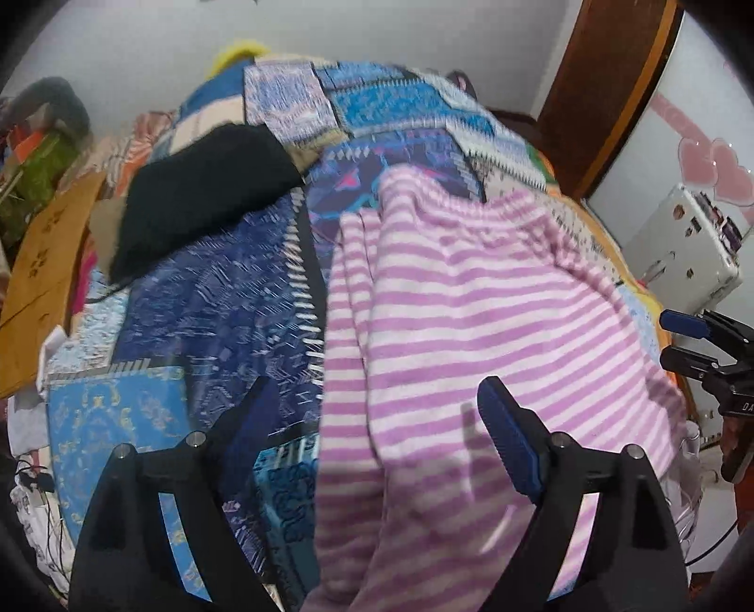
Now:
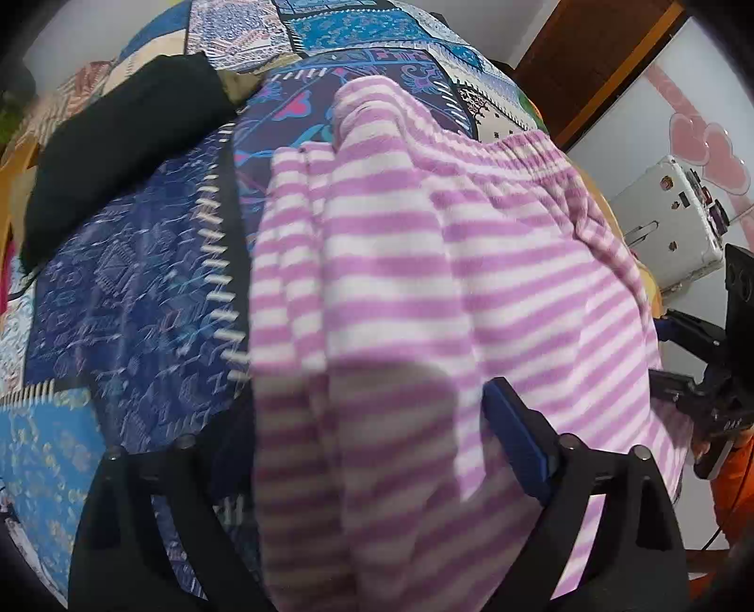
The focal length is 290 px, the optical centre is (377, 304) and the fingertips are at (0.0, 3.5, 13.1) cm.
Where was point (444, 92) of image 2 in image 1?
[458, 165]
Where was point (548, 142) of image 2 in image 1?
[529, 197]
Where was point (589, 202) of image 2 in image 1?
[564, 238]
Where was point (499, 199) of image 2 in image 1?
[489, 243]
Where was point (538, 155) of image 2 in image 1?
[520, 208]
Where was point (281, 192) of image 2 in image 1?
[347, 241]
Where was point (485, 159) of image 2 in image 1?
[480, 216]
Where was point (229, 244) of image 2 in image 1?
[309, 275]
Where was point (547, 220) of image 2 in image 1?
[528, 254]
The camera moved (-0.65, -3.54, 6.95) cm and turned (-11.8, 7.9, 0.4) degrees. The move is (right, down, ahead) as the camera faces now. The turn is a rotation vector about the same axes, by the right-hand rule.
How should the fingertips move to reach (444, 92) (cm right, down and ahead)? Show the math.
Same point in image 1: (458, 165)
Lens distortion: too large to triangulate
Estimated depth: about 20.3 cm
Right of the camera: about 6.0 cm
Down from the camera: about -18.9 cm
From the fingertips = (right, down, depth) - fingertips = (6.0, -18.9, 20.3) - (0.0, 3.5, 13.1) = (6.0, -22.4, 7.2) cm
Between the fingers? no
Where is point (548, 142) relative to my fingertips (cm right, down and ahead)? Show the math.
Same point in image 1: (529, 197)
Lens distortion: too large to triangulate
Estimated depth: about 13.4 cm
Right of the camera: about 10.4 cm
Down from the camera: about -9.9 cm
From the fingertips = (right, down, depth) - fingertips = (10.4, -9.9, 13.4) - (0.0, 3.5, 13.1) = (10.4, -13.4, 0.3) cm
Between the fingers? no
